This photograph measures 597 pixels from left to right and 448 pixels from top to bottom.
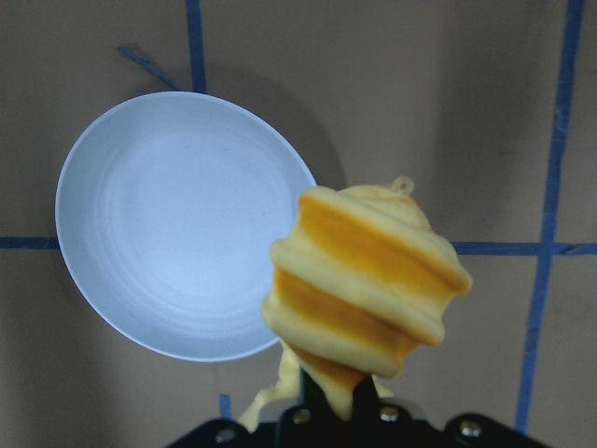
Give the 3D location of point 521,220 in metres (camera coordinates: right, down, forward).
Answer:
(0.143, -0.002, 0.281)

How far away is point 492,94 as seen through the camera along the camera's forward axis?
0.262 metres

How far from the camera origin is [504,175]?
0.274 meters

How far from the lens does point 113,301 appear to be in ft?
1.010

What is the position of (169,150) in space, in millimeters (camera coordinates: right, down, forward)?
(-88, -49, 293)

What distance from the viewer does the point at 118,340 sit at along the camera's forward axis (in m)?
0.343

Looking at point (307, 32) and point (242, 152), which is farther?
point (242, 152)

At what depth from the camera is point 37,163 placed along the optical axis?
1.018ft

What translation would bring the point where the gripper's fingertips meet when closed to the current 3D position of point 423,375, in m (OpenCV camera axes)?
(0.078, 0.054, 0.158)

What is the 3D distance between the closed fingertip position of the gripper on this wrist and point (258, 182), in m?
0.161

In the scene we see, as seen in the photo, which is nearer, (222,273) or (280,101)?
(280,101)

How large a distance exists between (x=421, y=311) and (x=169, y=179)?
0.216m

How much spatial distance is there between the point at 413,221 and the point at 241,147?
0.563 feet

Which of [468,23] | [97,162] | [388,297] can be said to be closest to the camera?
[388,297]

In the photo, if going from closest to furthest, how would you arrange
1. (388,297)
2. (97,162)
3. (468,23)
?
(388,297)
(468,23)
(97,162)

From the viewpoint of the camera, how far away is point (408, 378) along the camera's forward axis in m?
0.321

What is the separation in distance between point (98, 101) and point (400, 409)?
10.81 inches

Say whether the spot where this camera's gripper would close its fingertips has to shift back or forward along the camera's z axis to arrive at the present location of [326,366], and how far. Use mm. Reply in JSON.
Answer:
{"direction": "back", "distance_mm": 35}

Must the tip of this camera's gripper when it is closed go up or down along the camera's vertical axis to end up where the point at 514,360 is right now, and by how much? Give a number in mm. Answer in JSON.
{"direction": "down", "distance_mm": 39}

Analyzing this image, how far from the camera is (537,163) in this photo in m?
0.270

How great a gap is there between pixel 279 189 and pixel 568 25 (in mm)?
196

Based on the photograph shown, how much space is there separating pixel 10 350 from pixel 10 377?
27mm

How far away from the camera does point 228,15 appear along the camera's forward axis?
26.8 centimetres

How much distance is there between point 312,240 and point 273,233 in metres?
0.172

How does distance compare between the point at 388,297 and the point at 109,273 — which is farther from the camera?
the point at 109,273

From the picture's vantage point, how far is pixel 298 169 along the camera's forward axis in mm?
282

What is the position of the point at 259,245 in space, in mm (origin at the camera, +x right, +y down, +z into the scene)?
(-29, 15, 304)
